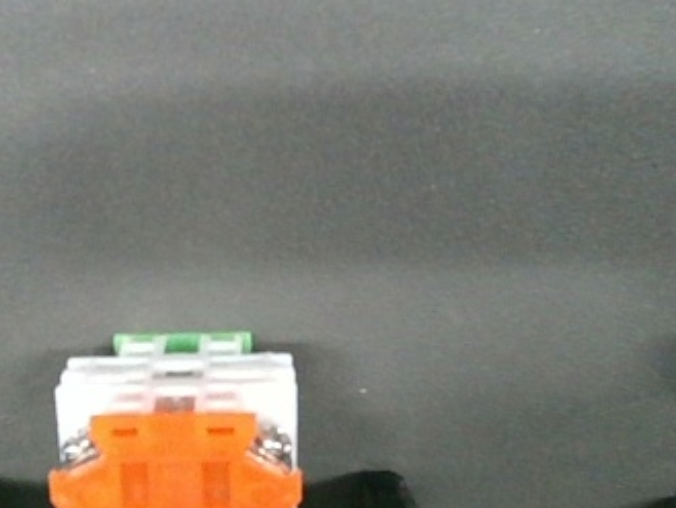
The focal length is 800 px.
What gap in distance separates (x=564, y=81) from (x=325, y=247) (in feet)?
0.151

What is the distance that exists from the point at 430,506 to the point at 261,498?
0.049 metres

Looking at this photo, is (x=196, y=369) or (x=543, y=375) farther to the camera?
(x=543, y=375)

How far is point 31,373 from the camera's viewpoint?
0.135 metres

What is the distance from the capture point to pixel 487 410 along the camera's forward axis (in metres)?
0.148

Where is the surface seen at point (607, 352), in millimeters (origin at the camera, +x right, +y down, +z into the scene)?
(46, 17, 147)

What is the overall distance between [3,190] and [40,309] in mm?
22

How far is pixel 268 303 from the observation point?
0.136 meters

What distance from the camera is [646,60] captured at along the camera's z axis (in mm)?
132

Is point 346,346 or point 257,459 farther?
point 346,346

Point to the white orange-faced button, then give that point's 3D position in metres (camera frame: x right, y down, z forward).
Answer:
(175, 484), at (-0.023, 0.033, 0.113)

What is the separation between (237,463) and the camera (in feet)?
0.372

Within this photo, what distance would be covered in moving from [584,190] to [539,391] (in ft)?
0.121

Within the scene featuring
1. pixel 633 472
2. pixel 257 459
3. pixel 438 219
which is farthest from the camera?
pixel 633 472

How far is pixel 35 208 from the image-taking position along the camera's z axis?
4.96 inches

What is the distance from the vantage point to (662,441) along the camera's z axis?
155 millimetres

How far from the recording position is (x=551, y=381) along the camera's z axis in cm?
14.8

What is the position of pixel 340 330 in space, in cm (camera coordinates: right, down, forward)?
(0.0, 1.3, 14.0)
